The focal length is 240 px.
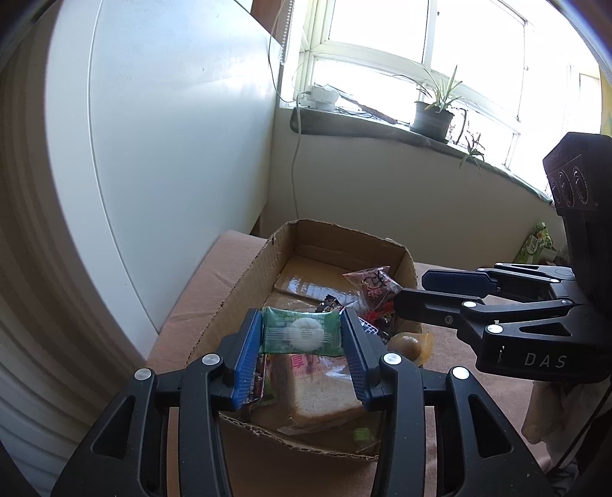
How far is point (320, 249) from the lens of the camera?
33.8 centimetres

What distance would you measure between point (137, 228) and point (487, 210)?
101.9 cm

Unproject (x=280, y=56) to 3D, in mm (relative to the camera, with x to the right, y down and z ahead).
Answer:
(-58, -560, 489)

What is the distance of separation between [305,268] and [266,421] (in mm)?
208

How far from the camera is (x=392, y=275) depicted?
0.319 m

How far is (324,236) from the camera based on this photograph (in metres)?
0.325

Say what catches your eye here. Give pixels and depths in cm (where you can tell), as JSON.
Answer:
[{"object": "white panel", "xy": [172, 153], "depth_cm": 20.1}, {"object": "cardboard box", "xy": [245, 283], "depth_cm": 22.2}, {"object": "green packet", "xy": [536, 244]}, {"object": "potted plant", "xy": [432, 118], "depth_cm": 58.2}, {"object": "green wrapped pastry", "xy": [302, 332], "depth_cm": 11.4}]

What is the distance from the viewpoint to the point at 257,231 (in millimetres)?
837

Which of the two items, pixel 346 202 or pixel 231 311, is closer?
pixel 231 311

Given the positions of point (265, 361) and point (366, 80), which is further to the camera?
point (366, 80)

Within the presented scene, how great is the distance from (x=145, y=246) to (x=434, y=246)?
35.49 inches

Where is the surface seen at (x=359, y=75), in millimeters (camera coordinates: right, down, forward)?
(336, -1039, 1046)

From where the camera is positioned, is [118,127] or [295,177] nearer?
[118,127]

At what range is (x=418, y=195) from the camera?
0.701 metres

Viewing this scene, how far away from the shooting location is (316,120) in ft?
2.011

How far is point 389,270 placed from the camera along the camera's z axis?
1.039 feet

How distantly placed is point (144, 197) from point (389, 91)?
4.698 ft

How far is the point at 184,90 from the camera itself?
0.180 metres
